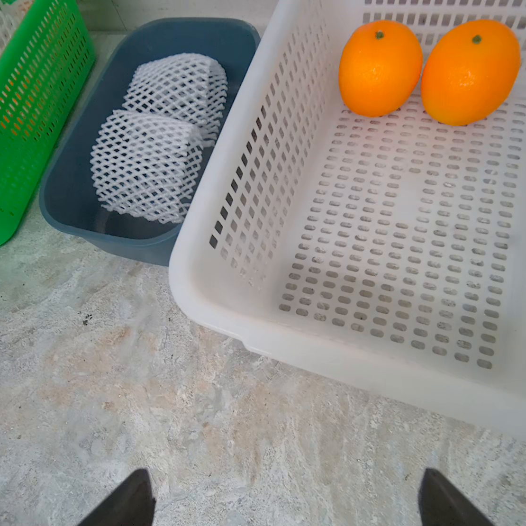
Q: Side of the white basket @ (489, 269) with respect to the end effector: left or right?
(a) right
(b) left
A: (a) right
Q: need to line up on the blue bin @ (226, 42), how much each way
(a) right by 2 in, up by 6 in
(b) left by 2 in, up by 6 in
(c) right by 2 in, down by 6 in
(d) left by 2 in, down by 6 in
A: (b) left by 2 in, up by 6 in
Q: How far to the left or right of where the gripper is pointing is the bare round orange @ (381, 62)?
(a) left by 3 in
(b) right by 3 in
A: (b) right by 3 in
